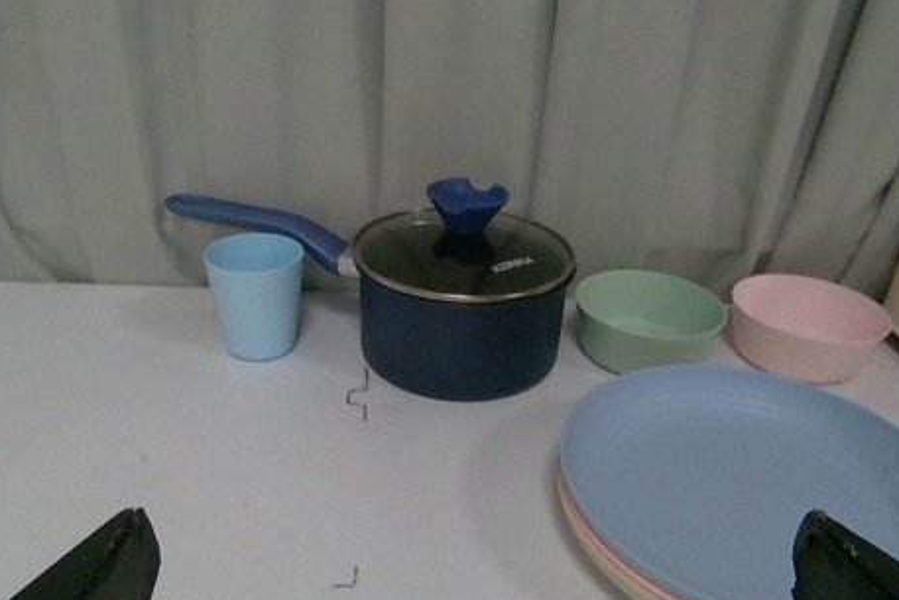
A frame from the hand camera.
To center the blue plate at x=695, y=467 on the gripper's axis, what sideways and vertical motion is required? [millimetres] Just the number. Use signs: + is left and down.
-191, 248
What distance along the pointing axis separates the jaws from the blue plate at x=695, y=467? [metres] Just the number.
0.323
